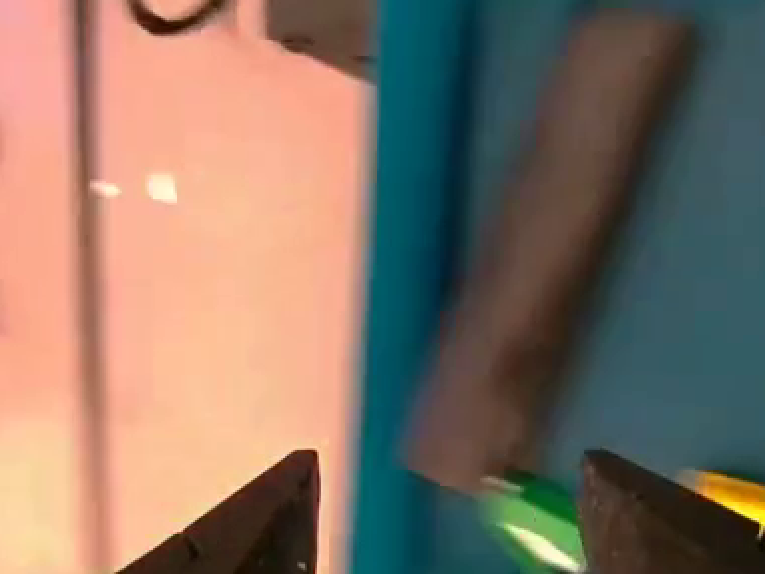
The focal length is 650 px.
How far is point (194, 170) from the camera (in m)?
0.28
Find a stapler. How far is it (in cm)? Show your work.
Location: (548, 291)
Opposite edges: (488, 223), (601, 268)
Size in pixels = sqrt((601 - 488)^2 + (268 - 223)^2) = 122 px
True size: about 3.6 cm
Distance = focal length * true size / size in pixels = 650 * 3.6 / 122 = 19.2 cm
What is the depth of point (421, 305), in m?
0.22
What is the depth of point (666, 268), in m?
0.21
